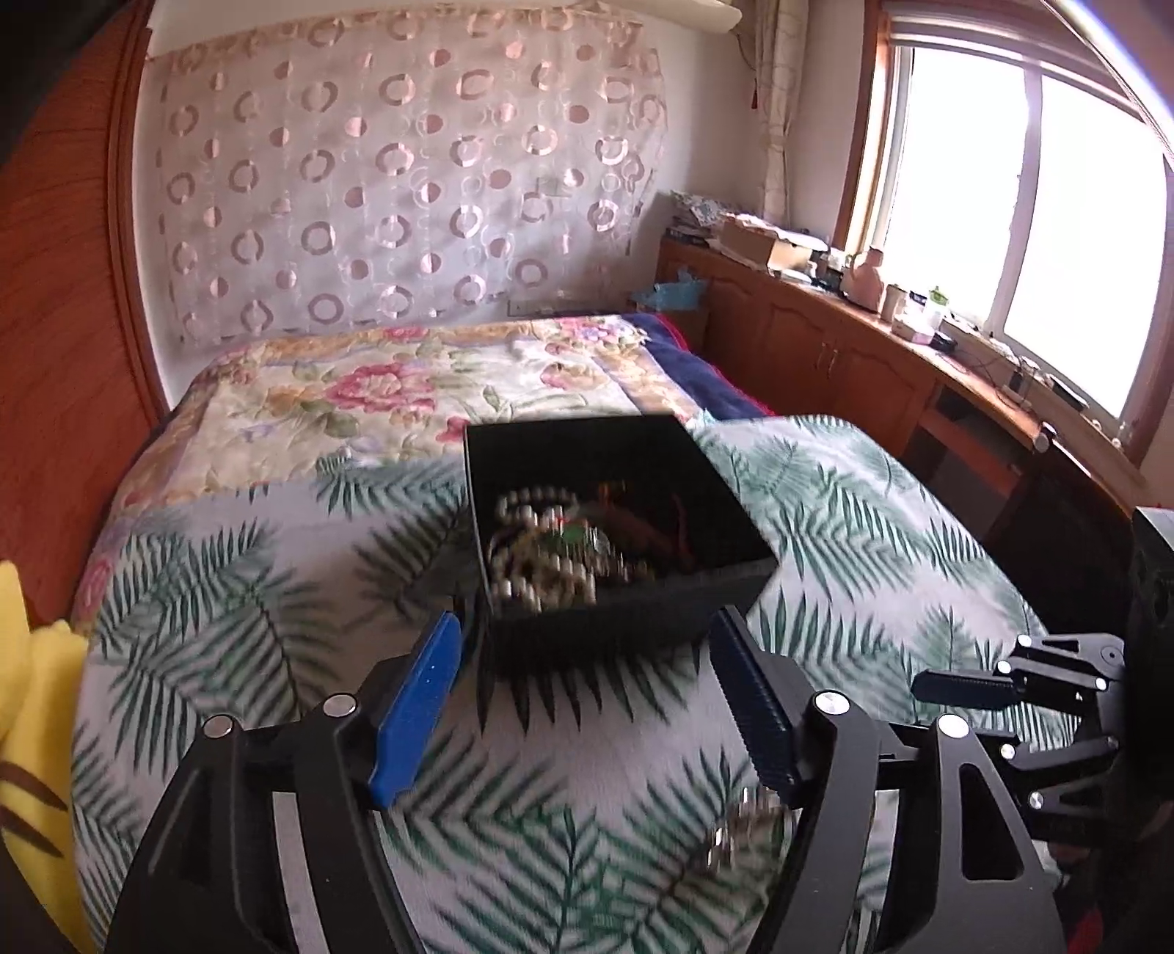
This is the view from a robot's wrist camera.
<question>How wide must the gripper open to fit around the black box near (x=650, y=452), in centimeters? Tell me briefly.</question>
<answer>The black box near (x=650, y=452) has a width of 14.1 centimeters.</answer>
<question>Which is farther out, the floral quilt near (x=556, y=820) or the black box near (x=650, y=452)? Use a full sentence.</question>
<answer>When the floral quilt near (x=556, y=820) and the black box near (x=650, y=452) are compared by camera distance, the farther is the black box.</answer>
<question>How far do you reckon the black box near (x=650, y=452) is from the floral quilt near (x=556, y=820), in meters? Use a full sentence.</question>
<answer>The distance of the black box near (x=650, y=452) from the floral quilt near (x=556, y=820) is about 0.211 meters.</answer>
